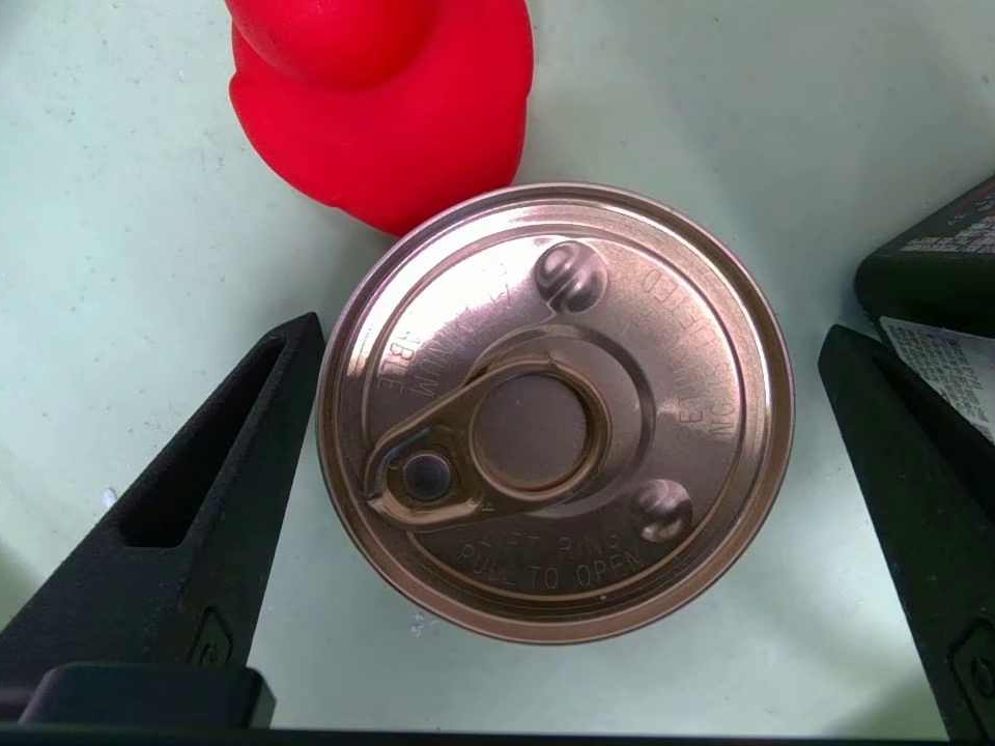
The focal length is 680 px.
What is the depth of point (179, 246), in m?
0.112
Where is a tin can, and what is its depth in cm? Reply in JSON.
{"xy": [555, 386], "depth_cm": 9.1}
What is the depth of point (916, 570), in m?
0.086
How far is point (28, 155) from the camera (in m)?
0.108
